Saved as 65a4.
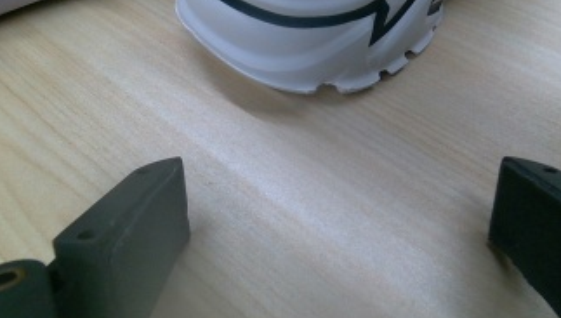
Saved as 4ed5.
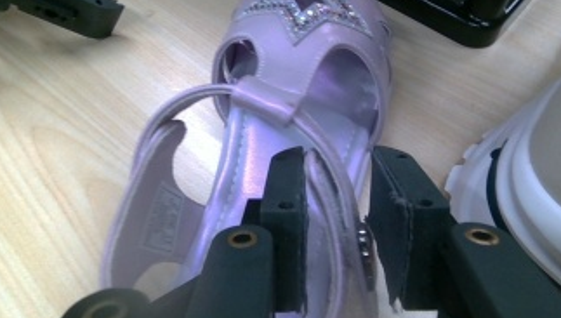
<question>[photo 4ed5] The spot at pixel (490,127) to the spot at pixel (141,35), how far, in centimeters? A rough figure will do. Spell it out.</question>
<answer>Eighteen centimetres</answer>
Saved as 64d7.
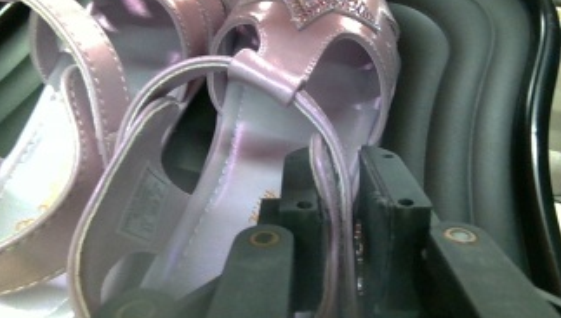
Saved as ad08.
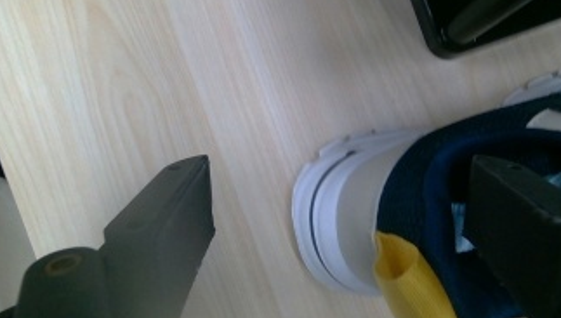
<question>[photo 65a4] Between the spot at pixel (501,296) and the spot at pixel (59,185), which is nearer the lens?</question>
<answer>The spot at pixel (501,296)</answer>
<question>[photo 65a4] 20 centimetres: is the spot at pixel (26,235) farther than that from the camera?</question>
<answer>No</answer>
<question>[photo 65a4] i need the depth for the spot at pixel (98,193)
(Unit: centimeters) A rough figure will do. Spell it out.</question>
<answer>Eleven centimetres</answer>
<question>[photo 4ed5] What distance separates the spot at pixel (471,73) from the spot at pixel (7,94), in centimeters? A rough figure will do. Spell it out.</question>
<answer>Twenty-two centimetres</answer>
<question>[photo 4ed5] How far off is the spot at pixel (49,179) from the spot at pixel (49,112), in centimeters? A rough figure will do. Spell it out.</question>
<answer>Four centimetres</answer>
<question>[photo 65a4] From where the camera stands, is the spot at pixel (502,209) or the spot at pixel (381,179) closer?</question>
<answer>The spot at pixel (502,209)</answer>
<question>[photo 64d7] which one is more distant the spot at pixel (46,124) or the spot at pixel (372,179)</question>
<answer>The spot at pixel (46,124)</answer>
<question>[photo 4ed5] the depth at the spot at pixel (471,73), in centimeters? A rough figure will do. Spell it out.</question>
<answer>Seventeen centimetres</answer>
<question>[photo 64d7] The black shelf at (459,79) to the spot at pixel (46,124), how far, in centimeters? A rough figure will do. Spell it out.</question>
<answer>Eighteen centimetres</answer>
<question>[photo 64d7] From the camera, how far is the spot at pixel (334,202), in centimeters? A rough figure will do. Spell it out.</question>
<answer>Nine centimetres</answer>
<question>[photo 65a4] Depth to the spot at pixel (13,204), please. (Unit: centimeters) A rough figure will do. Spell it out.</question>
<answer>Eleven centimetres</answer>
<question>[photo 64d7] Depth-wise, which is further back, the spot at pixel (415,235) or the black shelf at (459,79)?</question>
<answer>The black shelf at (459,79)</answer>
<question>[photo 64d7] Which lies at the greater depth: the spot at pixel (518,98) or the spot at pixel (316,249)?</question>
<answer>The spot at pixel (518,98)</answer>
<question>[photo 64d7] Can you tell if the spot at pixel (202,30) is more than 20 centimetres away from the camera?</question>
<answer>No</answer>
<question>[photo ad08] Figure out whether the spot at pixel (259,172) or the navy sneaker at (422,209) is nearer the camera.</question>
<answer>The navy sneaker at (422,209)</answer>
